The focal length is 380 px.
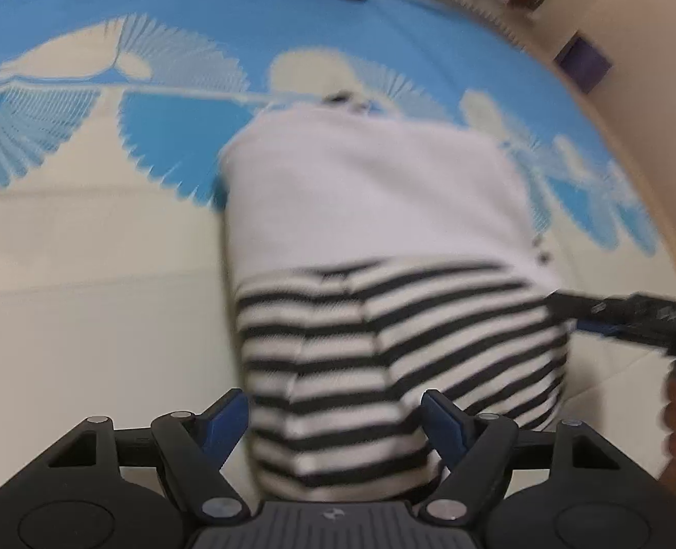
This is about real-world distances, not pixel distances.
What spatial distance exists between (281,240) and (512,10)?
1631 millimetres

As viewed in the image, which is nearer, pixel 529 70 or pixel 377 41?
pixel 377 41

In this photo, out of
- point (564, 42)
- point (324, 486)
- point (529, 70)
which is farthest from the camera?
point (564, 42)

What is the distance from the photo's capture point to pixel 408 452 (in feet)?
0.510

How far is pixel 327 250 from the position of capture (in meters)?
0.191

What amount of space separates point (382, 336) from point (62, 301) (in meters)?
0.186

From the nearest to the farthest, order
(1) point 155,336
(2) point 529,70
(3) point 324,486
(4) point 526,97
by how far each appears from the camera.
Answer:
(3) point 324,486 → (1) point 155,336 → (4) point 526,97 → (2) point 529,70

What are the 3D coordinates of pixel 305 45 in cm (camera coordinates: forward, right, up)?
(44.9, -4.4, 30.9)

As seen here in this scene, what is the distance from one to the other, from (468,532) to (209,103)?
14.39 inches

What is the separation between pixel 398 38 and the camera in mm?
602

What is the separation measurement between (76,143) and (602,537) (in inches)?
13.92

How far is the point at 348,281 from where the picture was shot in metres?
0.185

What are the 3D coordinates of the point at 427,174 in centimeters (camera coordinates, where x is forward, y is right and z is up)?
(23.9, 5.8, 6.6)

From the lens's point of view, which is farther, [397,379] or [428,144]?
[428,144]

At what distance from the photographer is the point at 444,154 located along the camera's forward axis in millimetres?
255

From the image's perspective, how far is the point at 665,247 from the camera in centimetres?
81.0

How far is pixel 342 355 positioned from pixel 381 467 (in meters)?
0.054

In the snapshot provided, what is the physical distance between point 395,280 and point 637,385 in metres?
0.459

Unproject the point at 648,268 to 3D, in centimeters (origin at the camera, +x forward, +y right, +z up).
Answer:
(62.7, 66.7, 3.0)

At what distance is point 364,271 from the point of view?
7.45 inches

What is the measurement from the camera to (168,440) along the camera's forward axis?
8.1 cm

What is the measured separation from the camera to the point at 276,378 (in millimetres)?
166

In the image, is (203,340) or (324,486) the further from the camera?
(203,340)
